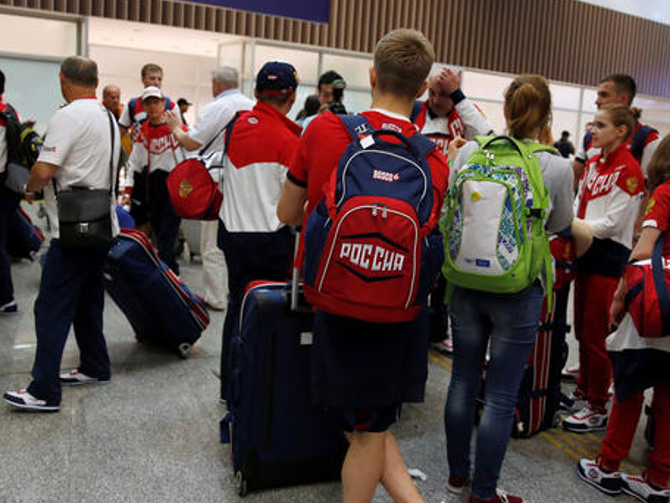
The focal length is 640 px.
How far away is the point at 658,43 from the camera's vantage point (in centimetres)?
1445

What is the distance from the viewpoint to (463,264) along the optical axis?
2320 millimetres

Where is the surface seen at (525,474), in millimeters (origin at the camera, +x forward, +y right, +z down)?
(2909, 871, 1018)

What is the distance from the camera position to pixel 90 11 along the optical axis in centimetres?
835

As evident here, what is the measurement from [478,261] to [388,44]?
0.85m

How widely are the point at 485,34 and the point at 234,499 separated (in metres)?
11.0

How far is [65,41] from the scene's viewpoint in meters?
8.37

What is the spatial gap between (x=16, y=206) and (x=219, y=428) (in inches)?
131

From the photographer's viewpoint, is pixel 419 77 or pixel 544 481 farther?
pixel 544 481

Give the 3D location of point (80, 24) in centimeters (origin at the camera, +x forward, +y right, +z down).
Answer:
(840, -335, -298)

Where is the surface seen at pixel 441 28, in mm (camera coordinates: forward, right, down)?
(11314, 1903, -3971)

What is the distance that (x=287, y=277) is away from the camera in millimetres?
3004

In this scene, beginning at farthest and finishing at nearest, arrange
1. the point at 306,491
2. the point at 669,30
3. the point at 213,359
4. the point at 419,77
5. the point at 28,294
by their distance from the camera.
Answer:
the point at 669,30 > the point at 28,294 > the point at 213,359 > the point at 306,491 > the point at 419,77

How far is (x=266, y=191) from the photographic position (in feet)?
9.68

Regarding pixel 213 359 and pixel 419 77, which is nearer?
pixel 419 77

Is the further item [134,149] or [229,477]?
[134,149]

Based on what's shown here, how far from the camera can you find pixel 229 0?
6.66 metres

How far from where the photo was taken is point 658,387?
2731 millimetres

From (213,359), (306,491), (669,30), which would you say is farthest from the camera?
(669,30)

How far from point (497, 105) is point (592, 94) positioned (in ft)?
9.63

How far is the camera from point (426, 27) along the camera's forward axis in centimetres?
1117

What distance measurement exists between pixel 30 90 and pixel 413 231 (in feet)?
26.1

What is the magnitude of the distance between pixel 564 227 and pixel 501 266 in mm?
353
